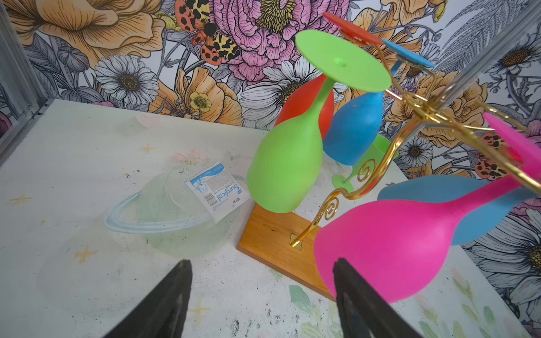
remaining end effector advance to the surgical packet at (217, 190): 288 millimetres
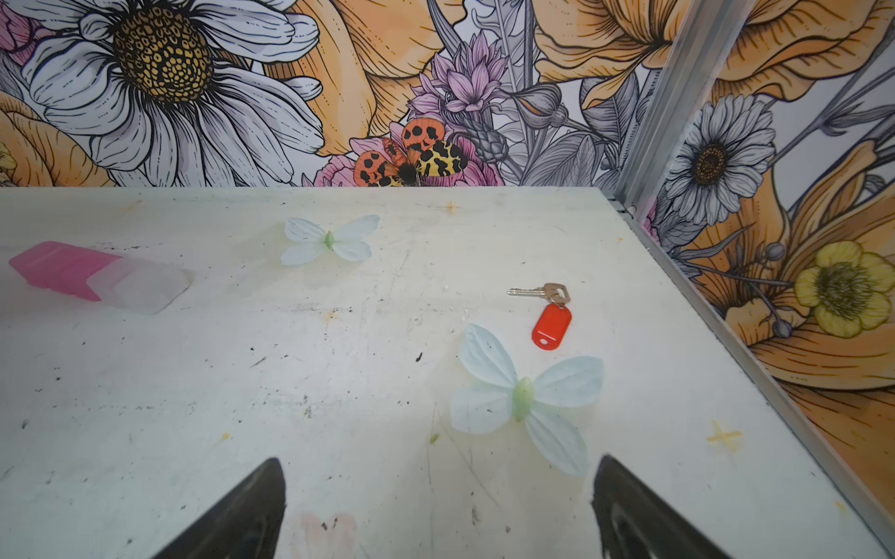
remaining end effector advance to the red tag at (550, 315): 160 millimetres
